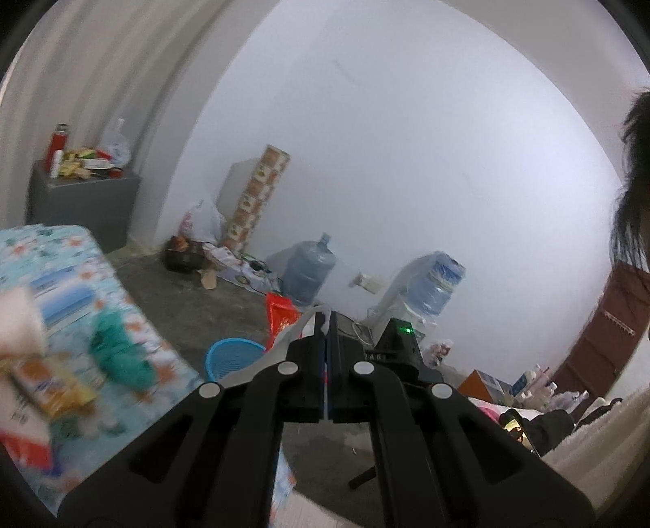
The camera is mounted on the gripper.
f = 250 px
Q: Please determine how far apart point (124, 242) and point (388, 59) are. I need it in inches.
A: 78.6 inches
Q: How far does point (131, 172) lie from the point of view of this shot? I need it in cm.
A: 92.0 centimetres
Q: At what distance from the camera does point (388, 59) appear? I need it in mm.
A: 1254 millimetres
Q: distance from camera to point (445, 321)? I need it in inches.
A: 68.2 inches
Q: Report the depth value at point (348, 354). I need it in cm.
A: 9.3 centimetres
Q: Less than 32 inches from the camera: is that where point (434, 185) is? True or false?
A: false
